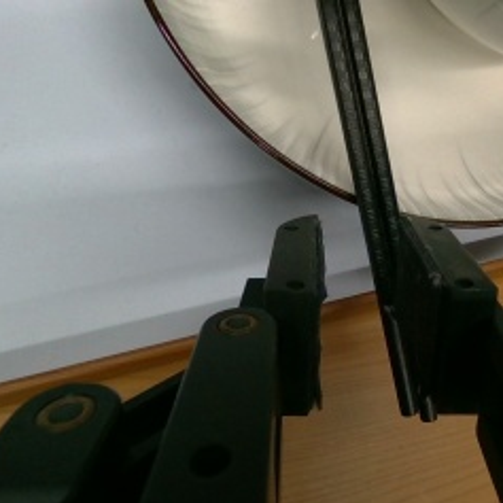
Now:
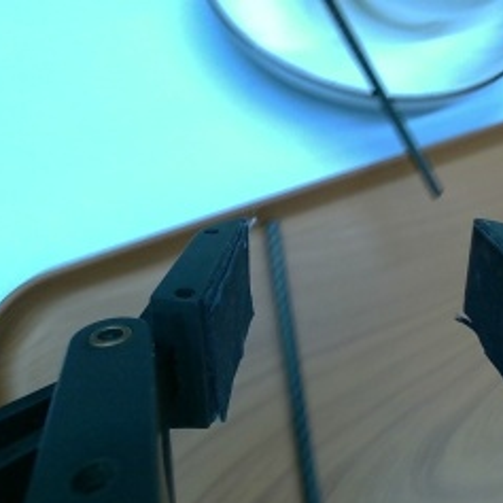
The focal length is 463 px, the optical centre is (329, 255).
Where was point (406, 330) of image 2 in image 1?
out of view
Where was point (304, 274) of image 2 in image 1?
hidden
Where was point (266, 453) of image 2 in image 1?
out of view
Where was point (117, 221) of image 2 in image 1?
out of view
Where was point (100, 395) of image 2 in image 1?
on the gripper
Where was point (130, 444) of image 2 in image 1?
on the gripper
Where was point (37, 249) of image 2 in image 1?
out of view
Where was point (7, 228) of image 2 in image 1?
out of view
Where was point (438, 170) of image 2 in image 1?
hidden
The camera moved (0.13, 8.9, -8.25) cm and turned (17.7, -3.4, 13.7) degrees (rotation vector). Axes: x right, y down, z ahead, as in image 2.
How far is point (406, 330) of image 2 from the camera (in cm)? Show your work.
Match in image 1: out of view, so can't triangulate
Depth ≈ 18.8 cm
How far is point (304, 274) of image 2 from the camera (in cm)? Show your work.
Match in image 1: hidden, so can't triangulate
Depth ≈ 19.0 cm
